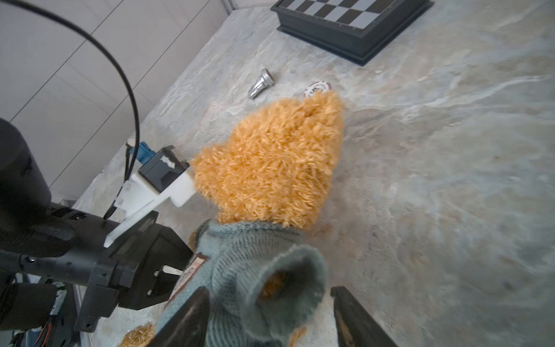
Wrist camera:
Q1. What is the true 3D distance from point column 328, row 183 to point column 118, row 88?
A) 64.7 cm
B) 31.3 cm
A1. A

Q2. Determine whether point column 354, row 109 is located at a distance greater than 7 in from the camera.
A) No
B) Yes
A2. B

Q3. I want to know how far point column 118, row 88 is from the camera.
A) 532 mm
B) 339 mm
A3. A

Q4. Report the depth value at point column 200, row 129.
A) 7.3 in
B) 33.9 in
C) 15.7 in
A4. C

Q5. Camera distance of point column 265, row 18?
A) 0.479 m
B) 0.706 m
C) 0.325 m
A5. A

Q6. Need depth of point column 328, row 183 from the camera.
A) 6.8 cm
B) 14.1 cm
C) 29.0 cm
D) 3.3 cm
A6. B

